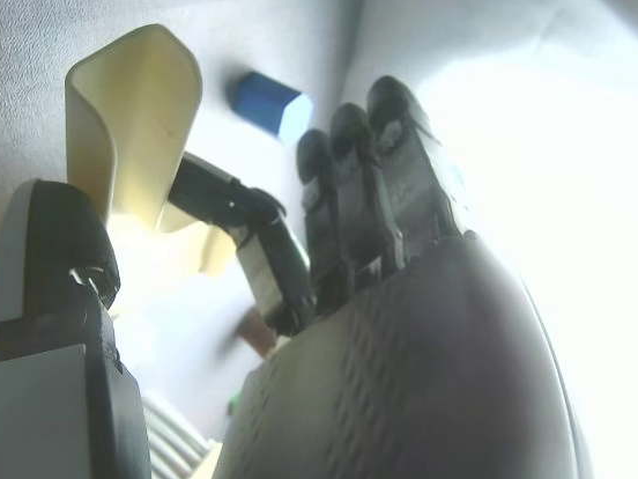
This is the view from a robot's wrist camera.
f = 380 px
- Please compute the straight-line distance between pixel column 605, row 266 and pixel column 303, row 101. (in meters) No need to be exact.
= 0.27
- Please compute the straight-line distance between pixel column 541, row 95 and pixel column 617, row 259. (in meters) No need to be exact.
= 0.15
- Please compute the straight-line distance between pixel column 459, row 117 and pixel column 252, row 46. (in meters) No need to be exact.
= 0.17
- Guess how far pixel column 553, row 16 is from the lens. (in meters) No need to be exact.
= 0.22
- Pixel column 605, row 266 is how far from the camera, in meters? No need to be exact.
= 0.30
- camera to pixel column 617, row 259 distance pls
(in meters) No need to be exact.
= 0.29
